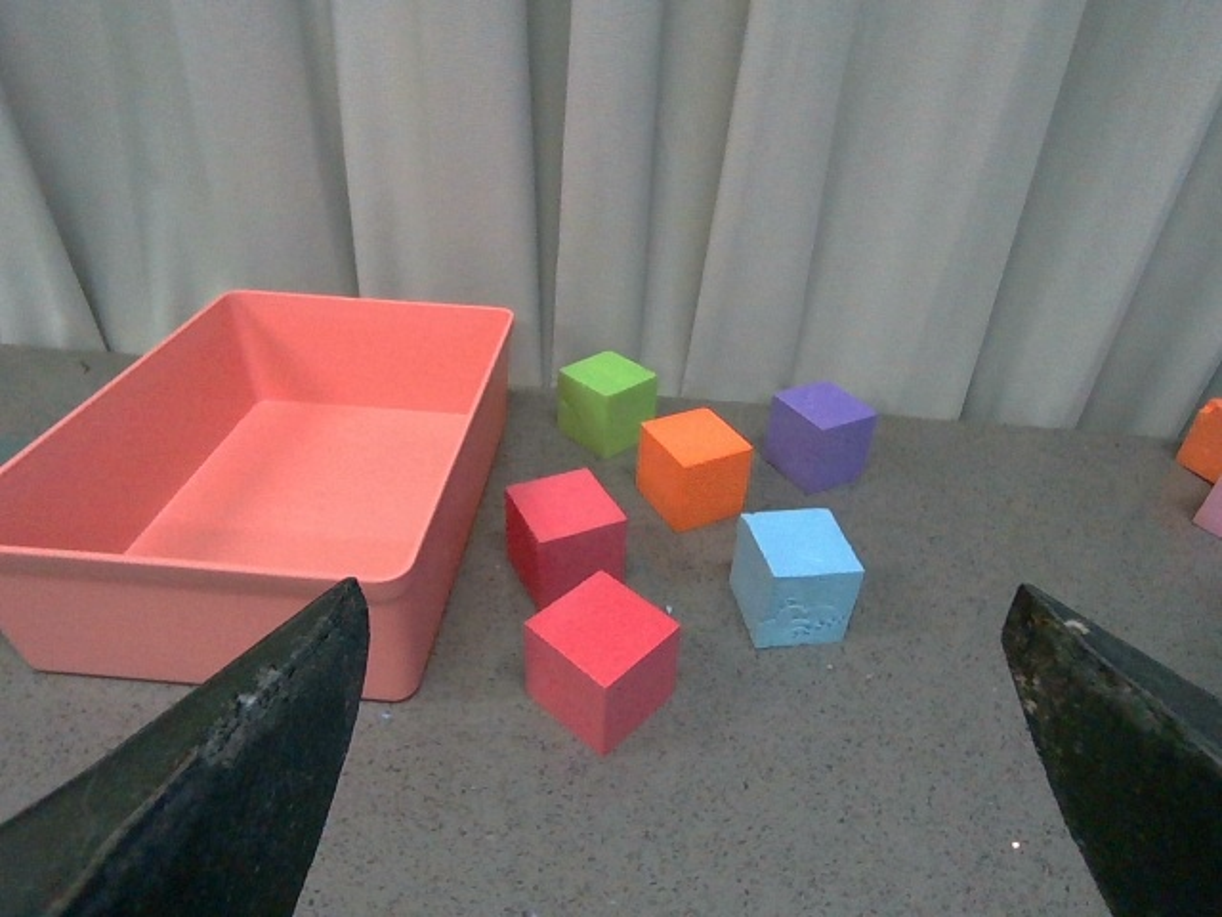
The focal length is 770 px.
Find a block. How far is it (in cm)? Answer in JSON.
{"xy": [600, 644], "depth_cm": 38.8}
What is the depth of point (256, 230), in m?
0.669
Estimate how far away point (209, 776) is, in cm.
6.6
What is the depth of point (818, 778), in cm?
39.4
